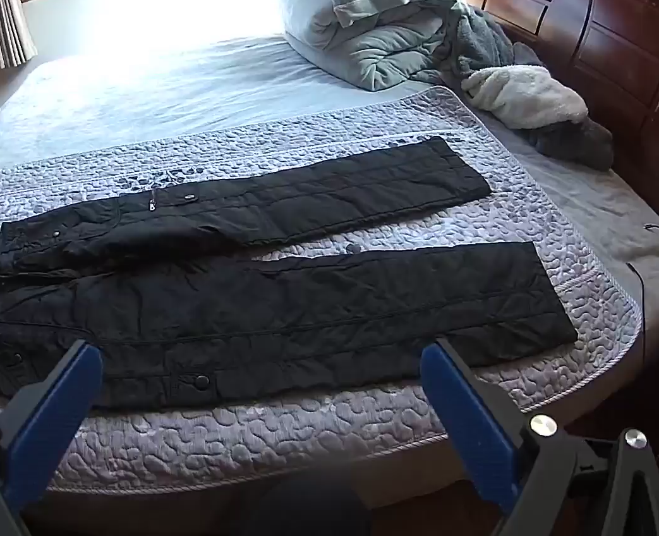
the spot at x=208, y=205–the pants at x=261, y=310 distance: 10 in
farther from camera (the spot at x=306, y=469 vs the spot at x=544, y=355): The spot at x=544, y=355
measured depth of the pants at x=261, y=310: 21 in
